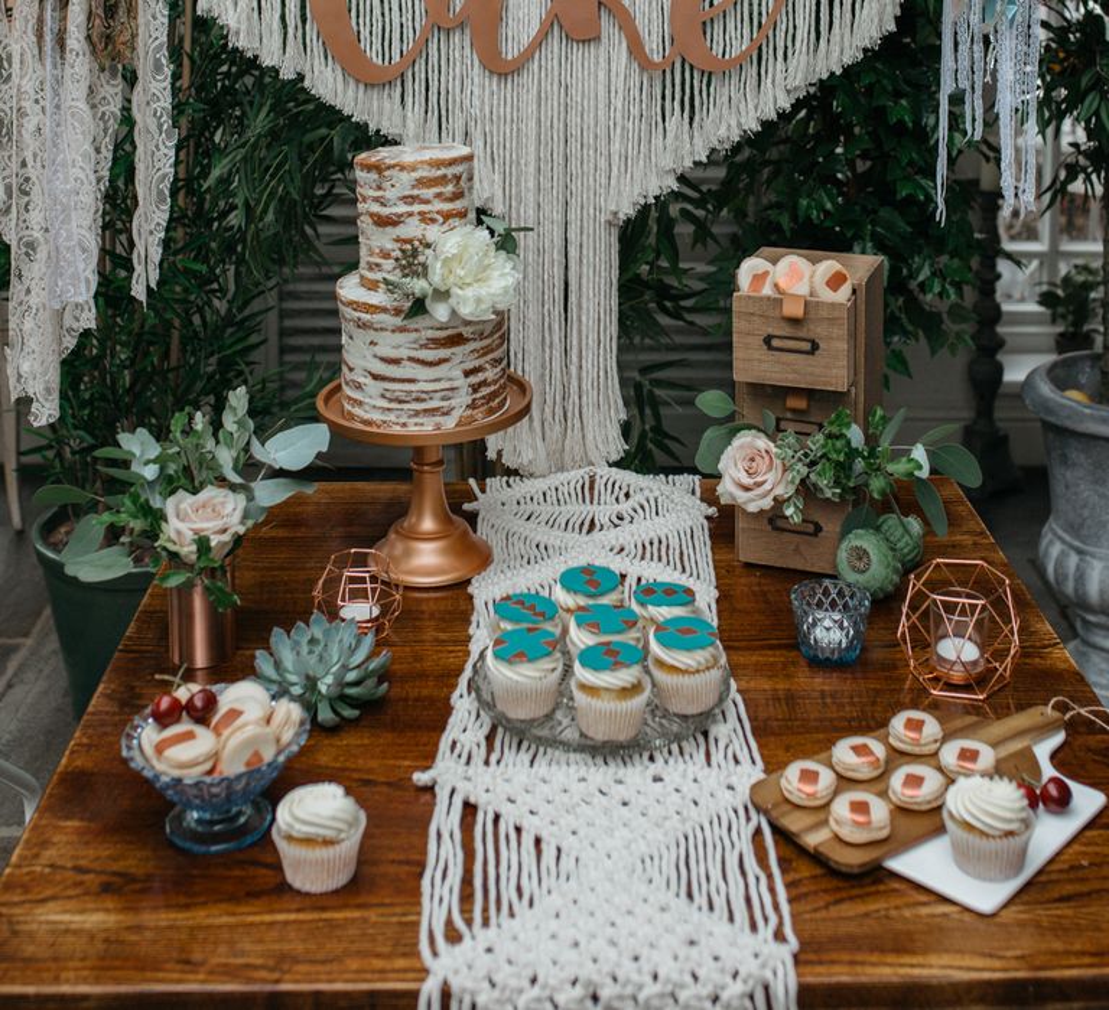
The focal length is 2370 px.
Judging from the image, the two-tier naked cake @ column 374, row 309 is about 0.26 m long.
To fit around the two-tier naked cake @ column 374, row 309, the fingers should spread 0.15 m.
